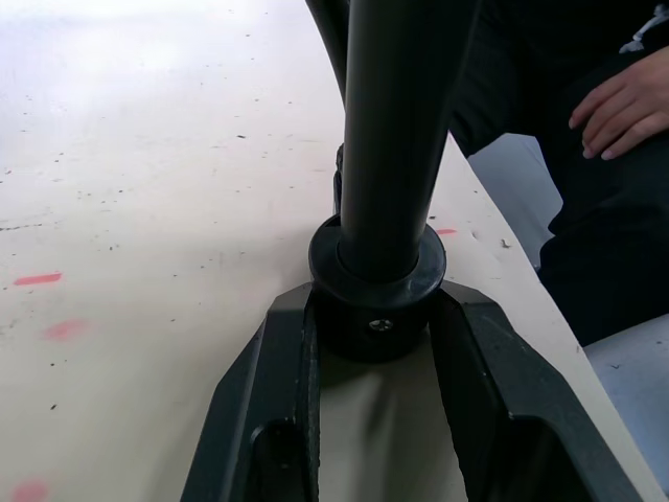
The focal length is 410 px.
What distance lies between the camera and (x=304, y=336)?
2.80 inches

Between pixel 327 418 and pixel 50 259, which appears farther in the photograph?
pixel 50 259

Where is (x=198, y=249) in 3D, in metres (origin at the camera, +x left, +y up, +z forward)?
(0.036, 0.000, 0.110)

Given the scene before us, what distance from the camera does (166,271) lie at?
0.345 ft

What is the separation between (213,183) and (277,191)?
0.065ft

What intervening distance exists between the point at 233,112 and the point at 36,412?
0.109 metres

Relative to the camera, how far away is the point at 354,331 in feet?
0.268

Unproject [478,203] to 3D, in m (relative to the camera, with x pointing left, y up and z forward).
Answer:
(-0.044, 0.014, 0.127)

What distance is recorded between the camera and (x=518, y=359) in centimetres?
6.5

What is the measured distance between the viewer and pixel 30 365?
0.089 m

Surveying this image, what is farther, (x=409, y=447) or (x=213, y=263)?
(x=213, y=263)

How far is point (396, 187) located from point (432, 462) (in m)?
0.057

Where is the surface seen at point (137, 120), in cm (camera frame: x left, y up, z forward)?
(7.0, 4.5, 14.5)

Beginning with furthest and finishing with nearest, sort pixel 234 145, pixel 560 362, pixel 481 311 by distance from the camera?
1. pixel 234 145
2. pixel 560 362
3. pixel 481 311

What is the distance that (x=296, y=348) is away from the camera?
0.221 ft

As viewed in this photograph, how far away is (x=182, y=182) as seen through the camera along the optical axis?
12.7 cm

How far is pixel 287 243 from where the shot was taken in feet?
0.373

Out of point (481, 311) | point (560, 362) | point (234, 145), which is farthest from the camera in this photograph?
point (234, 145)

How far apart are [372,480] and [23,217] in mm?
116

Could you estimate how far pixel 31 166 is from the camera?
129mm

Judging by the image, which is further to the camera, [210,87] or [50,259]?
[210,87]

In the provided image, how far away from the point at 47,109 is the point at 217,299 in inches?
4.26
